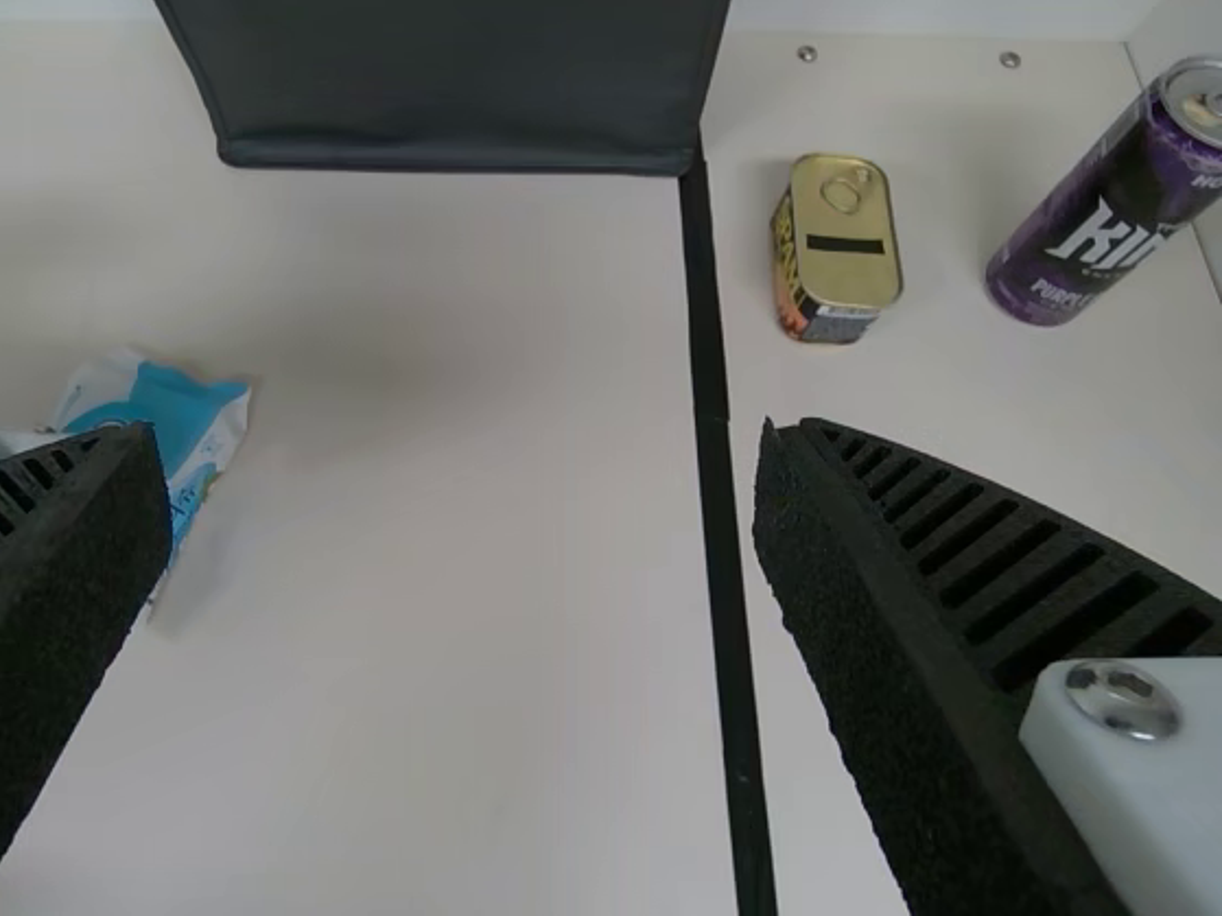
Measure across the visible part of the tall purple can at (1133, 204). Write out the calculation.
True size ≈ 5.3 cm
Edge pixels: (1087, 158), (1166, 237)
Size in the image = sqrt((1166 - 1087)^2 + (237 - 158)^2) = 112 px
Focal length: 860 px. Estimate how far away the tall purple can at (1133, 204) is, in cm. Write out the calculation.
Distance from the camera = focal length * true size / size in the image = 860 * 5.3 / 112 = 40.7 cm
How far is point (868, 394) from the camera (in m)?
0.483
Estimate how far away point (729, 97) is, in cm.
57.6
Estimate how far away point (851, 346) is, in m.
0.496
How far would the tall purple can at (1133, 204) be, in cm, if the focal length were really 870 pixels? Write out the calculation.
Distance from the camera = focal length * true size / size in the image = 870 * 5.3 / 112 = 41.2 cm
